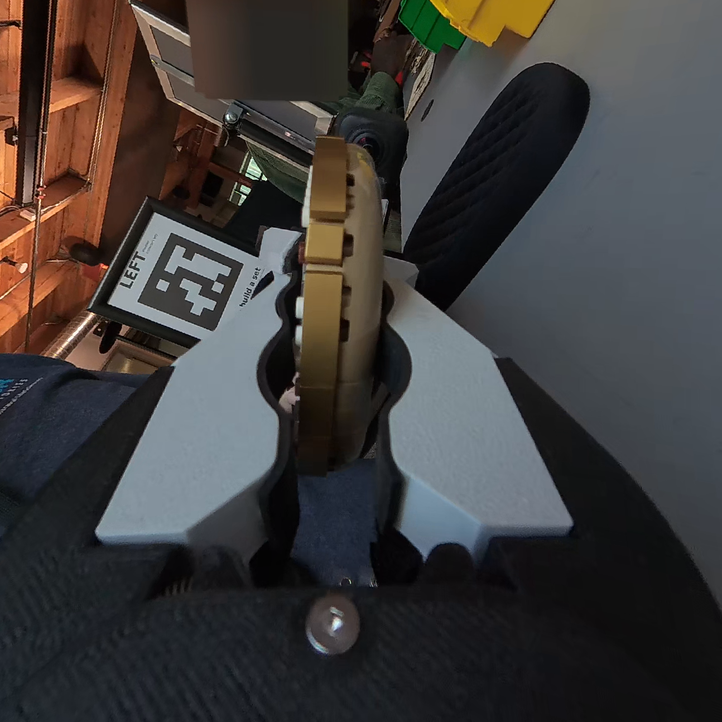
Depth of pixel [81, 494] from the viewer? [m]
0.069 m
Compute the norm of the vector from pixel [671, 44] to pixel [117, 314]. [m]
0.844 m
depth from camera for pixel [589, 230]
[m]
0.196 m
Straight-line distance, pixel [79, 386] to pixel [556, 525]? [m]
0.342 m
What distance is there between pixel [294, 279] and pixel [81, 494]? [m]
0.072 m
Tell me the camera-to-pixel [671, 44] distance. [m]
0.187 m
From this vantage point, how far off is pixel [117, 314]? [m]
0.795 m
